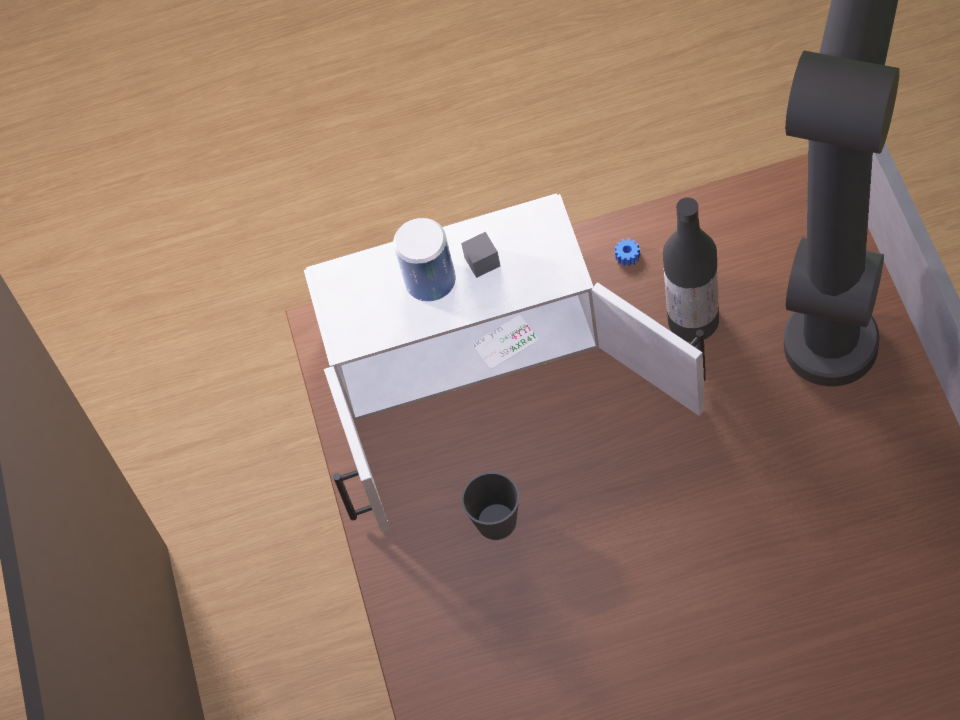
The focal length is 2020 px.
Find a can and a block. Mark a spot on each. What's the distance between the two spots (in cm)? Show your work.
Can: pixel (424, 259), depth ≈ 276.8 cm
Block: pixel (480, 254), depth ≈ 284.5 cm
Gap across the image ≈ 7.8 cm
Depth gap = 284.5 - 276.8 = 7.7 cm
Total distance = √(gap across the image² + depth gap²) = √(7.8² + 7.7²) = 11.0 cm
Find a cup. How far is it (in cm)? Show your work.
Location: (492, 504)
Edges: (490, 472), (490, 538)
Size in the image = 538 - 472 = 66 px
Actual size ≈ 9.2 cm
Depth = focal length × actual size / size in the image = 2020 × 9.2 / 66 = 281.6 cm
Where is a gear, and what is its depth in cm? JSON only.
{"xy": [627, 256], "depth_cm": 303.8}
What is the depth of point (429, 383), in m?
2.982
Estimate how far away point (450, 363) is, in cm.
299.5
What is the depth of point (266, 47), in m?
4.183
